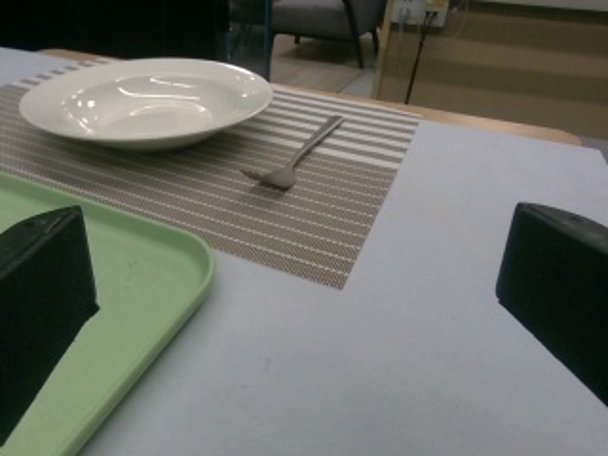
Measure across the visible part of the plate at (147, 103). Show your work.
Physical size ≈ 20.2 cm
Edge pixels: (19, 104), (268, 104)
Size in the image = 268 − 19 = 249 px
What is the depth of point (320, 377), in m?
0.175
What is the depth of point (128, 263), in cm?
22.6
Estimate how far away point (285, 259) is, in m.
0.238
